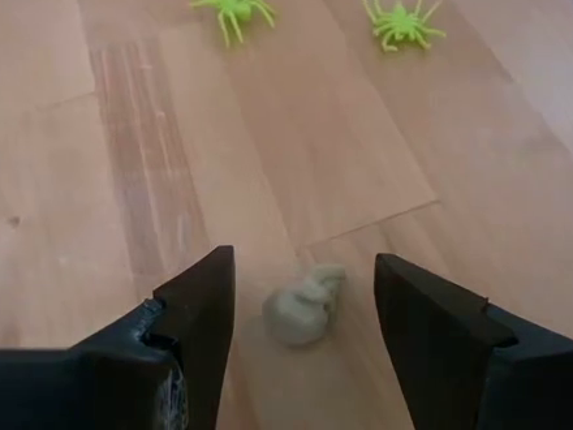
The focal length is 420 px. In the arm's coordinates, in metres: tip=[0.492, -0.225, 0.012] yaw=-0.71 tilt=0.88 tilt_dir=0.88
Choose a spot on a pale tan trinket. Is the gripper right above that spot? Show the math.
Pale tan trinket: at (304, 312)
Going straight down, the gripper lands at: (302, 284)
Gap right in the image ≈ 0.000 m
Gap up in the image ≈ -0.008 m
Image right, in the arm's axes = (cos(yaw), sin(yaw)) = (cos(-0.71), sin(-0.71)) = (0.758, -0.652)
Image up, in the arm's axes = (-sin(yaw), cos(yaw)) = (0.652, 0.758)
Move = gap right × image right + gap up × image up = 0.000 × (0.758, -0.652) + (-0.008) × (0.652, 0.758) = (-0.005, -0.006) m
New position = tip + move = (0.492, -0.225) + (-0.005, -0.006) = (0.487, -0.231) m
Length of the move = √((-0.005)² + (-0.006)²) = 0.008 m
Lined up (within 0.02 m)? 0.008 < 0.02, so yes
